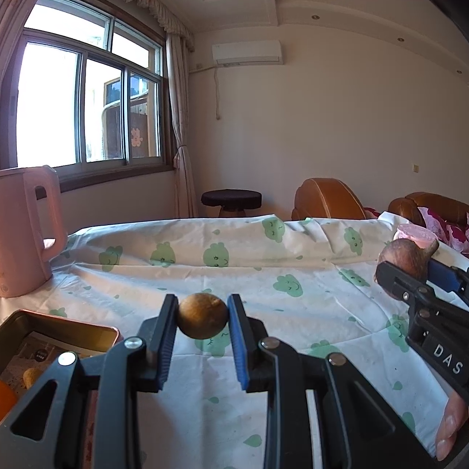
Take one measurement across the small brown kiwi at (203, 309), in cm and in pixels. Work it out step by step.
True size ≈ 2.4 cm
Edge pixels: (198, 339), (207, 293)
Apparent size = sqrt((207 - 198)^2 + (339 - 293)^2) = 47 px
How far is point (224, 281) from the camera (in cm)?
33.4
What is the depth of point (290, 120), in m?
1.993
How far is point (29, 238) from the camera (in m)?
0.296
